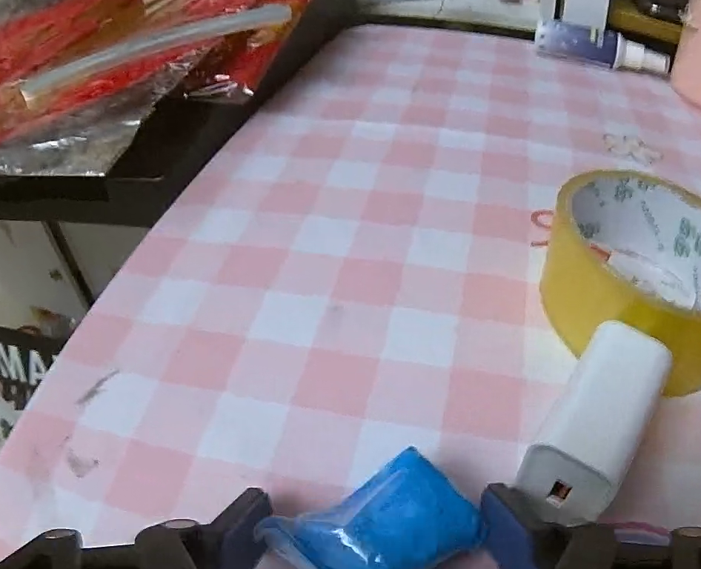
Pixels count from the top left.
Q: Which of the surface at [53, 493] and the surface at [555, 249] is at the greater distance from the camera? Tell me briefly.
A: The surface at [555, 249].
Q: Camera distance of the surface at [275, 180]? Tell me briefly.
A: Maybe 29.8 cm.
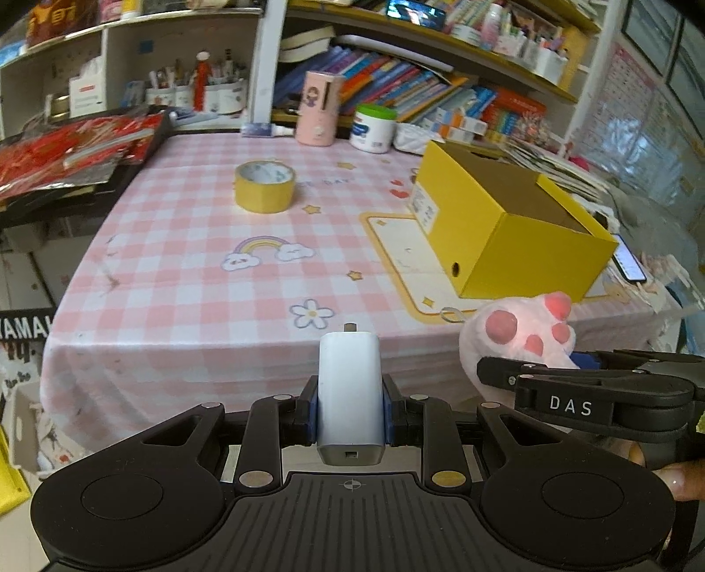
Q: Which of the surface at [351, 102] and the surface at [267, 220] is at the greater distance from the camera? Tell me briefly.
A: The surface at [351, 102].
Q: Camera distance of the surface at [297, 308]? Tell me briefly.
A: Maybe 31.2 cm.
